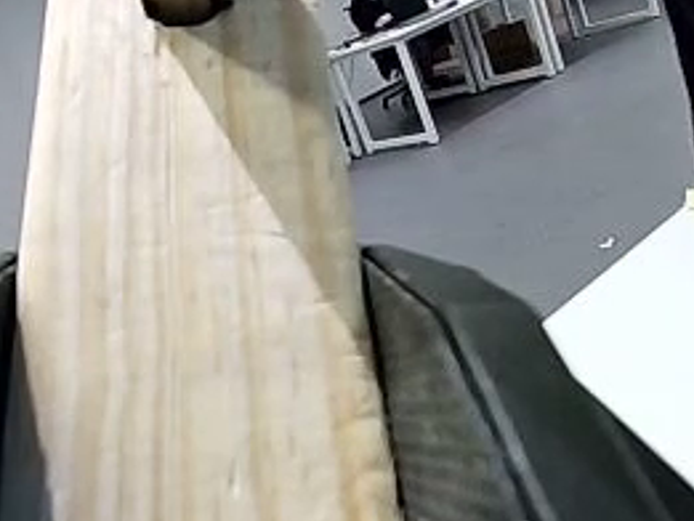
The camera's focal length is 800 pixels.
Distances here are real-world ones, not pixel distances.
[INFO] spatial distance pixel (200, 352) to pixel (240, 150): 2.4 cm
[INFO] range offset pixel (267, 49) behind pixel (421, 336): 2.3 cm
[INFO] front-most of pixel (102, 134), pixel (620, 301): Pixel (102, 134)
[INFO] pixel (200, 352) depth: 8.3 cm
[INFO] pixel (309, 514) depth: 7.6 cm
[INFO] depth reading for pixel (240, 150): 9.2 cm
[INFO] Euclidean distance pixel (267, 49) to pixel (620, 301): 63.0 cm
